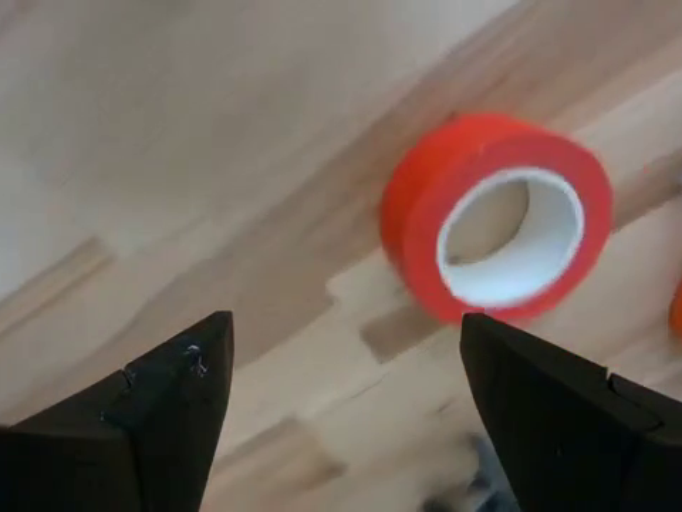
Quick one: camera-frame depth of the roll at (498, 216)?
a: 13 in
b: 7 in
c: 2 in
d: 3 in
b
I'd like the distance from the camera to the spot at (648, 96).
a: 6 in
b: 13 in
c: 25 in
a
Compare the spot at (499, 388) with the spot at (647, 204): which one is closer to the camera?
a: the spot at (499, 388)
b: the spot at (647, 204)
a
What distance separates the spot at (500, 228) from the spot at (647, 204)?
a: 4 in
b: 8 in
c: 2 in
c
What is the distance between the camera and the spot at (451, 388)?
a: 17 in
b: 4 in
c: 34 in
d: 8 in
d
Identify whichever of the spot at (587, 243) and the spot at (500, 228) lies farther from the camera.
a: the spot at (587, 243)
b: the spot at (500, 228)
b
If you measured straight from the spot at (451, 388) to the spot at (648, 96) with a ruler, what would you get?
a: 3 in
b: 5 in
b
